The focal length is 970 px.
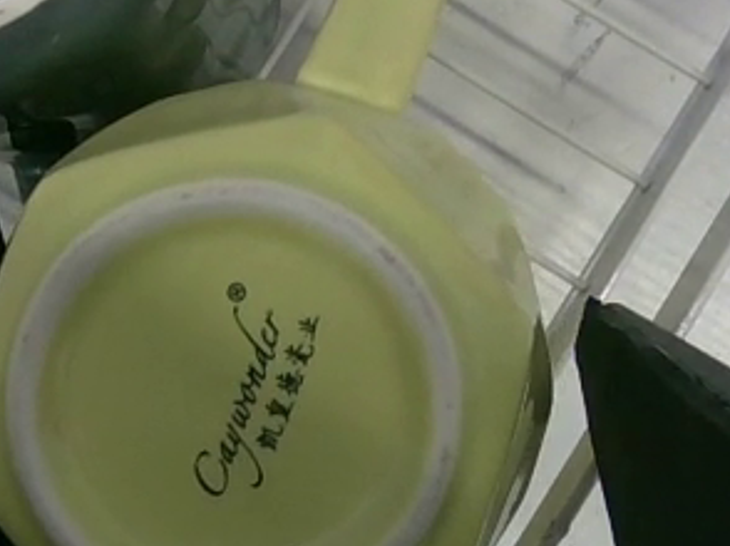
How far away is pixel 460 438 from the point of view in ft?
0.333

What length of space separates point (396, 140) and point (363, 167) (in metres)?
0.018

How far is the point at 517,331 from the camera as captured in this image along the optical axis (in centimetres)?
10.7

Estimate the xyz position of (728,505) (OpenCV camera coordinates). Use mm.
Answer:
(36, 23, 99)

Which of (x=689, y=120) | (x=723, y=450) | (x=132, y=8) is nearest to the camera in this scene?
(x=723, y=450)

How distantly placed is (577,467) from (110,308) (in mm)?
182

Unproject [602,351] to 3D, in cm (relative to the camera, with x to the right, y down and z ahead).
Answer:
(3.3, 1.1, 13.9)

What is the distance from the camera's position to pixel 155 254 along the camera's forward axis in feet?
0.334

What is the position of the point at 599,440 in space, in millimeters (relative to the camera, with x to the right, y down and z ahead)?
(33, 24, 140)

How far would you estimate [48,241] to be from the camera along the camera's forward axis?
10.3 cm

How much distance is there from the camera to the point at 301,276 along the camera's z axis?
102 millimetres

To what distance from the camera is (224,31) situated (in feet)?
0.581

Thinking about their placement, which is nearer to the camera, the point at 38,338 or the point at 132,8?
the point at 38,338

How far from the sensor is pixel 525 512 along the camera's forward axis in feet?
0.848

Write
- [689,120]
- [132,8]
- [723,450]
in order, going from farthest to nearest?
[689,120] > [132,8] > [723,450]

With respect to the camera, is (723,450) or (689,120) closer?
(723,450)

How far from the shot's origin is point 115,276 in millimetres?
102

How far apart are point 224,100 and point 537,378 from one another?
0.168 ft

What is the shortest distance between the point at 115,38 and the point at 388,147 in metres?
0.046

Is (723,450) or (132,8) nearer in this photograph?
(723,450)

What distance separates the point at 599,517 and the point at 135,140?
0.627 feet

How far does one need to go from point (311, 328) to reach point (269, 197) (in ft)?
0.048

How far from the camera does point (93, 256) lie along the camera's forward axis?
0.332ft
